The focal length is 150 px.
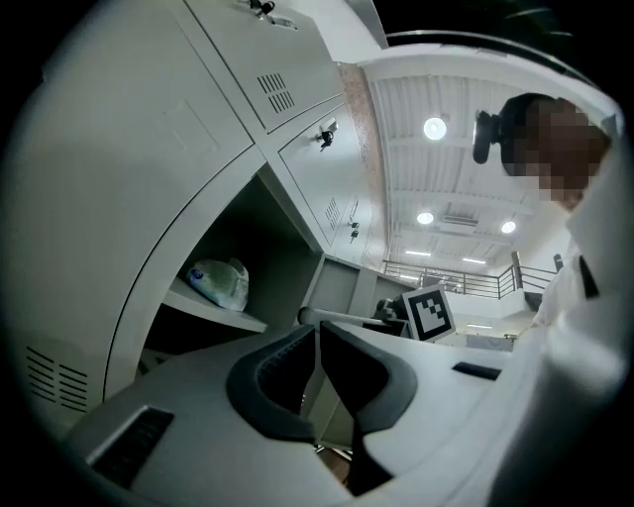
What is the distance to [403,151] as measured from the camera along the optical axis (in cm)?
305.3

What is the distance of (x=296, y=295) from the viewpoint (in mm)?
342

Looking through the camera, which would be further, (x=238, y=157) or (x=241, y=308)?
(x=241, y=308)

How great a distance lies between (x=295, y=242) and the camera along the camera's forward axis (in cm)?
37.6

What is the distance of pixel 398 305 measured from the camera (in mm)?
169

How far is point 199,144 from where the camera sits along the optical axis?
0.360ft

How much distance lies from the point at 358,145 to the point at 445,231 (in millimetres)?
5528

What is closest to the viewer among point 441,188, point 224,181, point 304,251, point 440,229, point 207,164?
point 207,164

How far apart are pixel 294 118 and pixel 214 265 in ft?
1.125

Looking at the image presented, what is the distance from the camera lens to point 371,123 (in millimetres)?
2242

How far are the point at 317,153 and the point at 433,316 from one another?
35.4 cm

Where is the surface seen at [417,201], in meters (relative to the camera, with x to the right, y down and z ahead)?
(3.063, -1.594, 3.985)

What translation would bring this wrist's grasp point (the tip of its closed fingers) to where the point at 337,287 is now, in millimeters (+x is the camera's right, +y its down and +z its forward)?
(38, 30, 243)

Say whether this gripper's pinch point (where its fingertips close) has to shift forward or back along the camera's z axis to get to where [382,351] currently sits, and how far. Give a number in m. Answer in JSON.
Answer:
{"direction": "back", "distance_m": 0.048}

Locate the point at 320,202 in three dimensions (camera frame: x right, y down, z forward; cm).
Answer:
(0.5, -11.6, 33.1)

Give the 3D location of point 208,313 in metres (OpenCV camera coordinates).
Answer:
(-0.169, 0.093, 0.192)

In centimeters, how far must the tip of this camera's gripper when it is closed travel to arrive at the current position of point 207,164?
19.4

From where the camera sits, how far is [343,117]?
1.222ft

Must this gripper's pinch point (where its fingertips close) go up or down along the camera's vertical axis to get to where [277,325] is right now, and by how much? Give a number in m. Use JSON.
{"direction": "down", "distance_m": 0.112}

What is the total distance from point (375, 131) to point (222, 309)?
3848 mm

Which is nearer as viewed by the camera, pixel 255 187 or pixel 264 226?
pixel 255 187

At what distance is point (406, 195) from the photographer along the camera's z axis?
401.9 cm

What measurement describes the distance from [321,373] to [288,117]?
49.5cm

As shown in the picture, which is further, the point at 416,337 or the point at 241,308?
the point at 241,308

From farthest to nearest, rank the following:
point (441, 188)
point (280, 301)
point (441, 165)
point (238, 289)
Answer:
point (441, 188) → point (441, 165) → point (280, 301) → point (238, 289)

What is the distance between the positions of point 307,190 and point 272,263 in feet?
0.747

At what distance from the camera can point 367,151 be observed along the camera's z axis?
2041 mm
